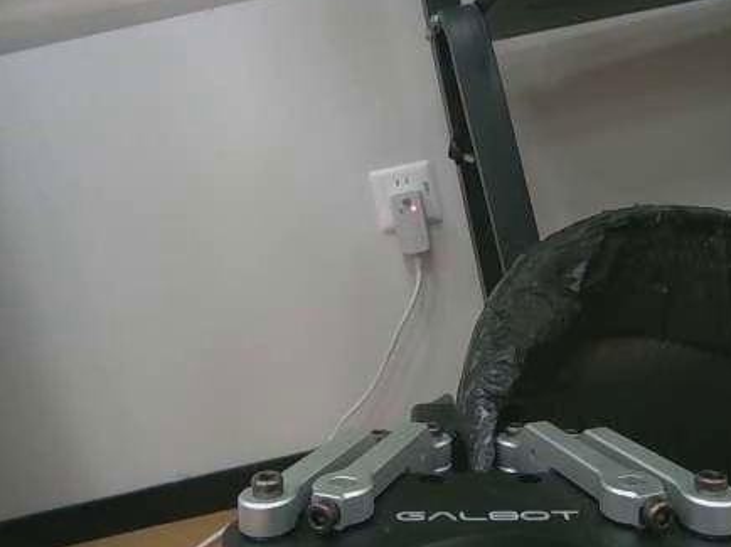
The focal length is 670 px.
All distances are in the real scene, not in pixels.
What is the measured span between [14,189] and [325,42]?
460 millimetres

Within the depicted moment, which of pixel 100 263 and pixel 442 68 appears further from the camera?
pixel 100 263

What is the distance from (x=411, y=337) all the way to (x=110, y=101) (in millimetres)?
513

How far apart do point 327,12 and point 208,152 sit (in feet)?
0.803

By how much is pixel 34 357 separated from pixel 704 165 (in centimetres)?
97.5

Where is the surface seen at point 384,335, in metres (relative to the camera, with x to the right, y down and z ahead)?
(0.028, 0.088, 0.945)

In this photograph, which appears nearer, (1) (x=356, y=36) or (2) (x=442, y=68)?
(2) (x=442, y=68)

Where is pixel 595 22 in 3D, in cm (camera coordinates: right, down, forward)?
(31.0, -34.0, 86.4)

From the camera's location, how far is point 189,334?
955 millimetres

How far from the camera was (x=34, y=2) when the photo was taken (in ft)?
2.913

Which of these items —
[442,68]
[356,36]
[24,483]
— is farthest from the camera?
[24,483]

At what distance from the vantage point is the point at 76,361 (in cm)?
96.6

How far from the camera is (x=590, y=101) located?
88.2 cm

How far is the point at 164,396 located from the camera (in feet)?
3.183

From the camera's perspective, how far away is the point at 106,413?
3.205 ft

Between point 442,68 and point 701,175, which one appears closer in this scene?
point 442,68

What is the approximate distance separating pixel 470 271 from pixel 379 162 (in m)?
0.198

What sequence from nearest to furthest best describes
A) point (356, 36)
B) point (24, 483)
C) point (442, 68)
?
point (442, 68), point (356, 36), point (24, 483)

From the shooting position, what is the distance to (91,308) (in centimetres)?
95.3

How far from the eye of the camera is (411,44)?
87.9 centimetres

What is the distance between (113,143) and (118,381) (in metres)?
0.329

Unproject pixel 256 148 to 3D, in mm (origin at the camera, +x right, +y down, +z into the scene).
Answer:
(-145, -168, 909)

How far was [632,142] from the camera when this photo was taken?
88.9cm
